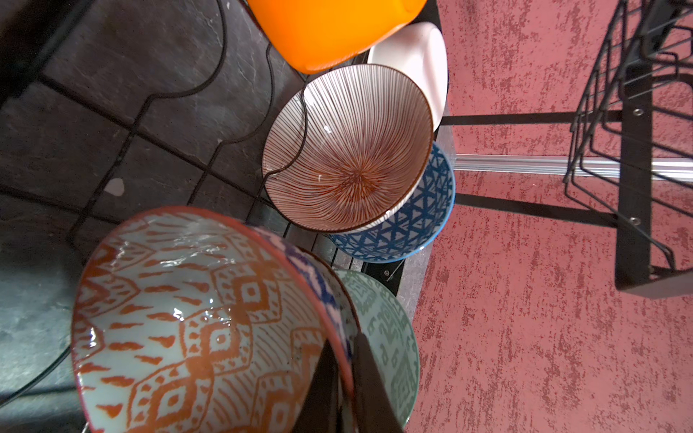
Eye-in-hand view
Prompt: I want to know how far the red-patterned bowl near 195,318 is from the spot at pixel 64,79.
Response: Best guess: 11.5 cm.

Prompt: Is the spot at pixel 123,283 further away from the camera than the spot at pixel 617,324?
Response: No.

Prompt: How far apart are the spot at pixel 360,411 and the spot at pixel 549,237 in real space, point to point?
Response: It's about 71.9 cm.

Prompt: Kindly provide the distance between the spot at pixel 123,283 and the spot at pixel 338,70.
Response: Estimated: 16.7 cm.

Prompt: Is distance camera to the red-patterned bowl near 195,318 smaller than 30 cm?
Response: Yes.

